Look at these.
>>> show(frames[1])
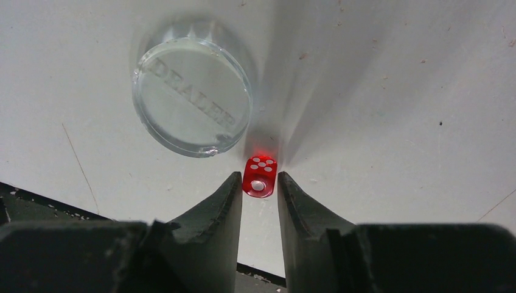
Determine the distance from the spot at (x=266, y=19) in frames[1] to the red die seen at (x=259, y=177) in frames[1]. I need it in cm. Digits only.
7.8

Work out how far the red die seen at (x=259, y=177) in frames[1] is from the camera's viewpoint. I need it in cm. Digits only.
14.2

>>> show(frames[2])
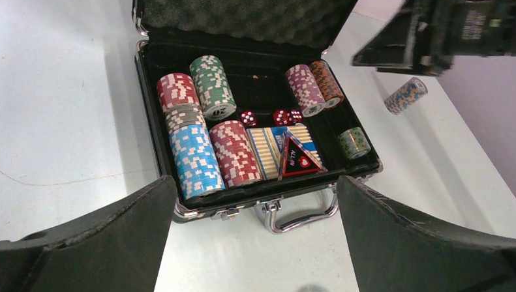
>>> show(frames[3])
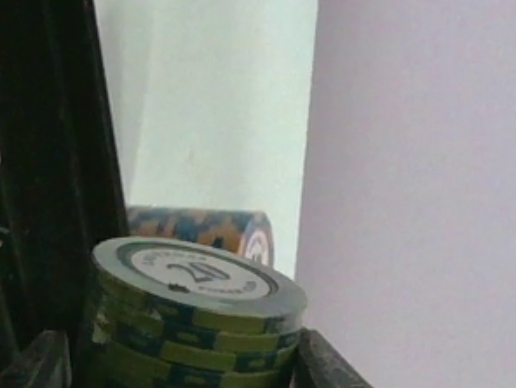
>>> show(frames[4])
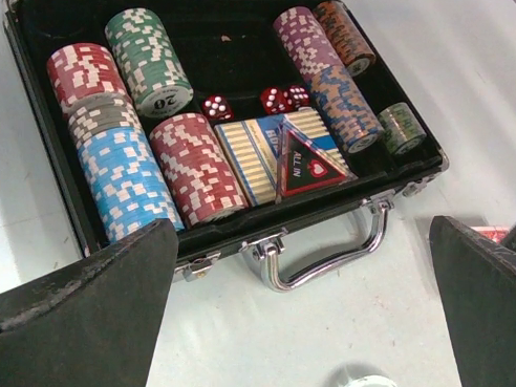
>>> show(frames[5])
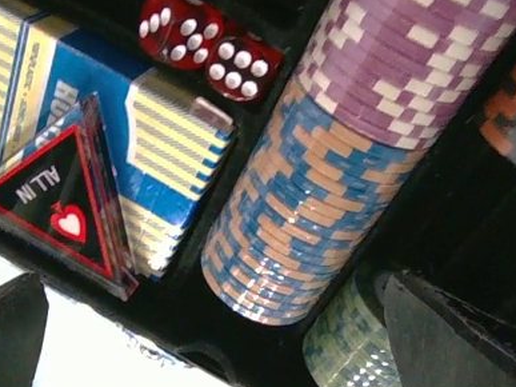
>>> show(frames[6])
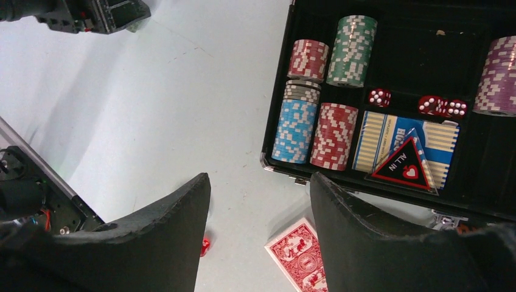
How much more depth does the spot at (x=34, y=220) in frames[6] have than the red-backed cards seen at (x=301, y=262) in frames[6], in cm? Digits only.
13.5

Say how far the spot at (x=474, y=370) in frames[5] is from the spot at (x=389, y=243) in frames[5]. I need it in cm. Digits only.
7.6

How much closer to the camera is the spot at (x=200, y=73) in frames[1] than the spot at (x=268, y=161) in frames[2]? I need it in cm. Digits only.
18.4

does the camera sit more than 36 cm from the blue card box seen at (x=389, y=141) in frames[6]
no

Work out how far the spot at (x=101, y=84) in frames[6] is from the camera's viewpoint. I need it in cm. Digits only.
40.9

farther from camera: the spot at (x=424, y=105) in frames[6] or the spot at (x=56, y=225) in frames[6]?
spot at (x=56, y=225) in frames[6]

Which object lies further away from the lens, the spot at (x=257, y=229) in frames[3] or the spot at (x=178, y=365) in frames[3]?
spot at (x=257, y=229) in frames[3]

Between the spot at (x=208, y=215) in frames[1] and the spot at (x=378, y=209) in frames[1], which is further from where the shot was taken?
spot at (x=378, y=209) in frames[1]

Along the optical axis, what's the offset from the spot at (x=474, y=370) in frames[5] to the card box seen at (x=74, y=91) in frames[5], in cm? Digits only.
7.5

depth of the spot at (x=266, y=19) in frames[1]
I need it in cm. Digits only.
11.9

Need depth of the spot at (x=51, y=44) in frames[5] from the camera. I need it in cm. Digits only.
16.7

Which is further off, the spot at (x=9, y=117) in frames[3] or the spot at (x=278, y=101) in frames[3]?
spot at (x=278, y=101) in frames[3]

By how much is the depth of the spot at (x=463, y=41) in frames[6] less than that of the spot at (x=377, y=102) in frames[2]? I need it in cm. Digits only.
27.7

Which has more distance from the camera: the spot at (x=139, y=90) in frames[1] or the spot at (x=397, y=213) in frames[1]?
spot at (x=397, y=213) in frames[1]

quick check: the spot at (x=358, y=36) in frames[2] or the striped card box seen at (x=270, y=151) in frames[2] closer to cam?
striped card box seen at (x=270, y=151) in frames[2]

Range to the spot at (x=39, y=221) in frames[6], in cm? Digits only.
43.9

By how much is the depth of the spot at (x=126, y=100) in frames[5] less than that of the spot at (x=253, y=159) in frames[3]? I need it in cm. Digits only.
28.7

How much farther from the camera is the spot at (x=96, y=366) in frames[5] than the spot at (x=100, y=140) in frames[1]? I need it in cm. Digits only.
11.0

